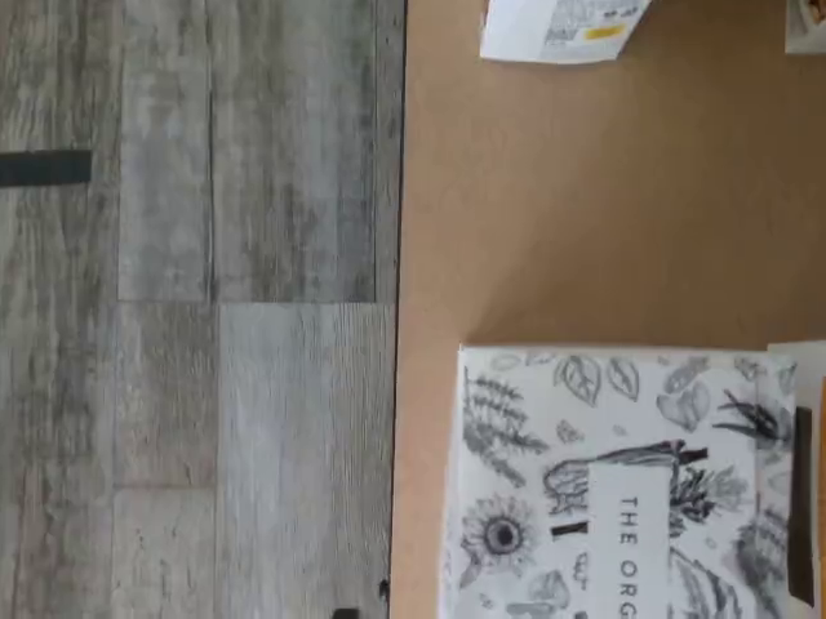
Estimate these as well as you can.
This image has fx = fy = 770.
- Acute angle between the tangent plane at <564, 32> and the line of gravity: 1 degree
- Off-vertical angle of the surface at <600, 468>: 84 degrees
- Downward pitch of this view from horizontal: 86 degrees
